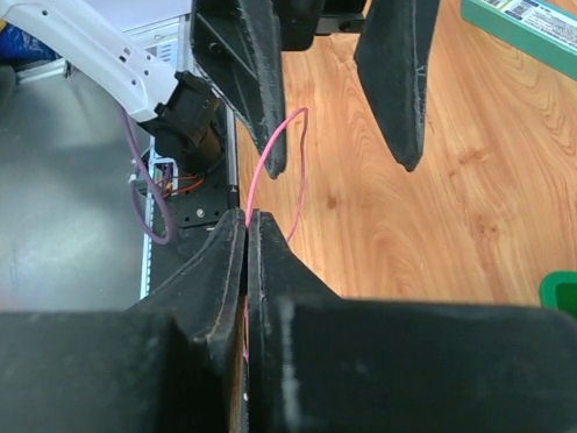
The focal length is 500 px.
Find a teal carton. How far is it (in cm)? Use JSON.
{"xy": [540, 26], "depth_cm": 59.3}
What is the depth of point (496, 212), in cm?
53.8
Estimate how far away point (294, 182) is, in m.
0.634
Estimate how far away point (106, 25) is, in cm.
51.5
